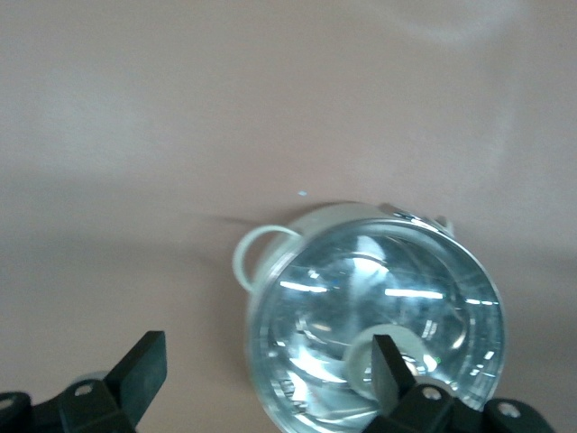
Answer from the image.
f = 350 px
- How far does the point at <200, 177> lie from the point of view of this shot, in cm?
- About 43.3cm
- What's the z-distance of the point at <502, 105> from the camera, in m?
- About 0.442m
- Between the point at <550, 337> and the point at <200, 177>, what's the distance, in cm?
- About 52.0cm
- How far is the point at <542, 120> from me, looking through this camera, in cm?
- About 44.7cm
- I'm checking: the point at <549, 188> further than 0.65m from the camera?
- No
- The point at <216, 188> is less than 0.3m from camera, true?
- No
